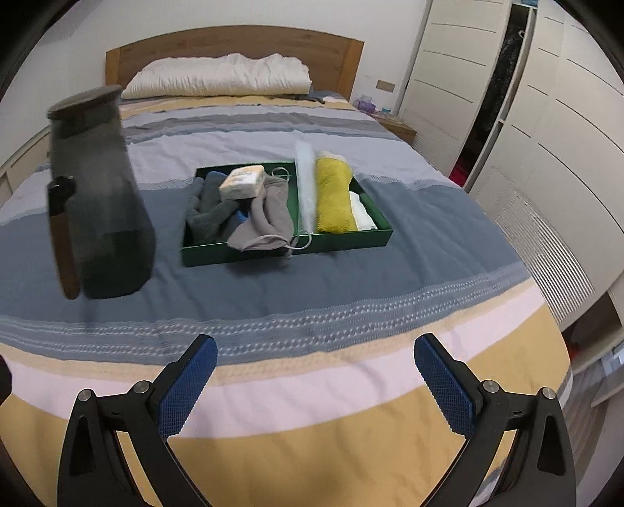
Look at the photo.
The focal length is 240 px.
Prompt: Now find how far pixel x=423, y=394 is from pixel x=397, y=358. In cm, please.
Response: 6.0

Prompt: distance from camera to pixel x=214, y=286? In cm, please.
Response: 28.8

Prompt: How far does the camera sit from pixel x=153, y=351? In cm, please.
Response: 21.7

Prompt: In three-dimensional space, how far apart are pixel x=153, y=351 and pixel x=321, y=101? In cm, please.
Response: 139.9

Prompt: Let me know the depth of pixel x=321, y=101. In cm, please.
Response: 114.2

